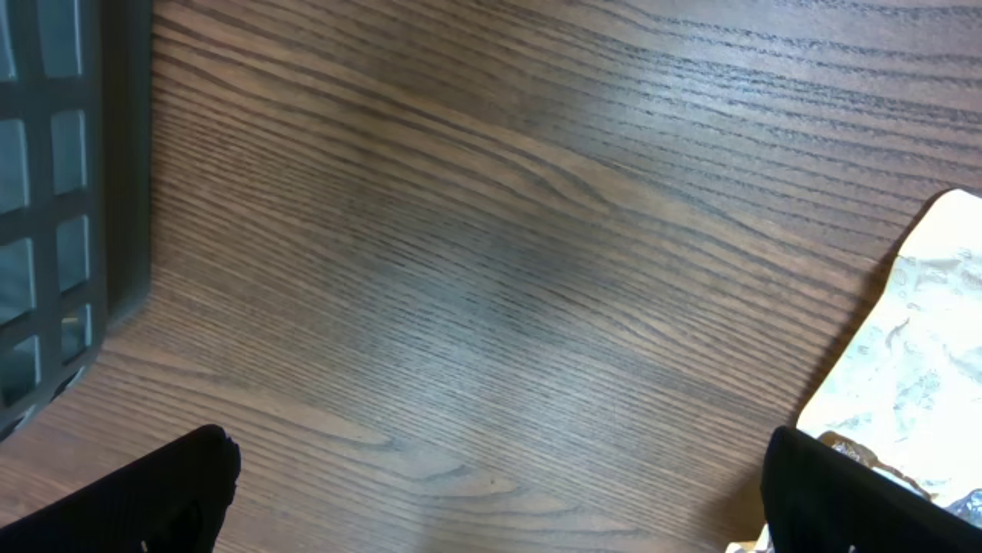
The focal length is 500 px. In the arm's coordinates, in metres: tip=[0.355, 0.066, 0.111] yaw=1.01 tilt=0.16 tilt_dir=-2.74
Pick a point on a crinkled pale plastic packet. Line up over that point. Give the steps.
Crinkled pale plastic packet: pixel (898, 397)
Spot straight below the gripper: (527, 261)
Offset right in the image ≈ 0.146 m
Offset up in the image ≈ -0.045 m
Image right, in the arm's axes = (cos(yaw), sin(yaw)) = (cos(1.01), sin(1.01)) = (0.532, 0.847)
Image up, in the arm's axes = (-sin(yaw), cos(yaw)) = (-0.847, 0.532)
Move = offset right · image right + offset up · image up = 0.146 · (0.532, 0.847) + (-0.045) · (-0.847, 0.532) = (0.116, 0.100) m
New position = tip + move = (0.355, 0.066) + (0.116, 0.100) = (0.471, 0.166) m
Length of the move = √(0.116² + 0.100²) = 0.153 m
Already lined up (within 0.02 m)? 0.153 ≥ 0.02, so no
